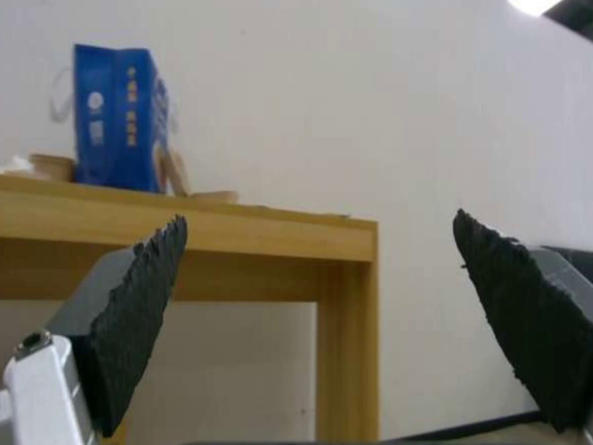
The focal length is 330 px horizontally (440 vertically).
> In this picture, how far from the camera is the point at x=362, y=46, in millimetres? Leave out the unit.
1670
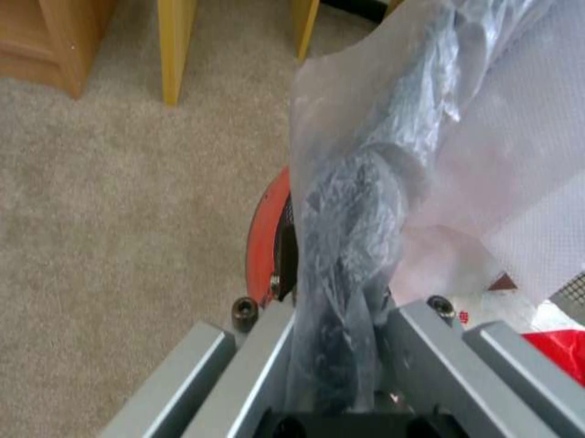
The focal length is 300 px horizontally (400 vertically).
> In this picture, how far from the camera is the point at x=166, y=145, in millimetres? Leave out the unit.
568
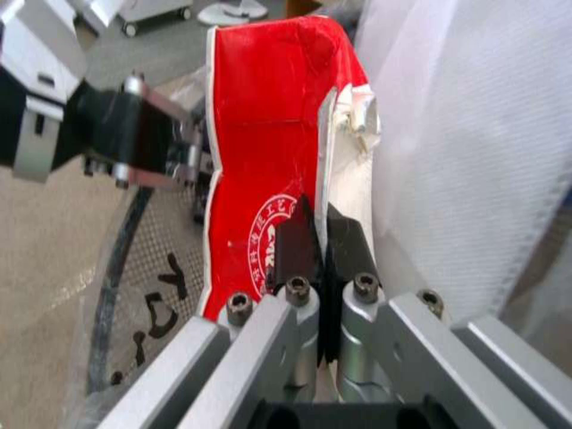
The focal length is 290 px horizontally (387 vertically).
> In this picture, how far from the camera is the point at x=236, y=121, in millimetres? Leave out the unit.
144
